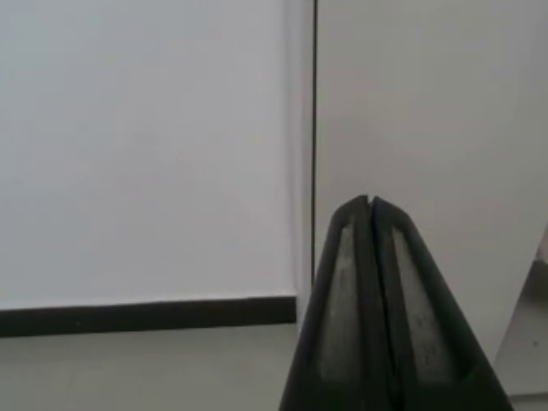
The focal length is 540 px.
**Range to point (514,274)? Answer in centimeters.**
About 66.3 centimeters

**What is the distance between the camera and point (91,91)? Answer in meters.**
About 0.847 meters

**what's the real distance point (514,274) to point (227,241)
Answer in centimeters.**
About 54.3 centimeters

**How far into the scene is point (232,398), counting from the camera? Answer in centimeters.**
About 104.6 centimeters

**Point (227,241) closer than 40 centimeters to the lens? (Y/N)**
N

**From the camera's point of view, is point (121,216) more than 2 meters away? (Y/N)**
N

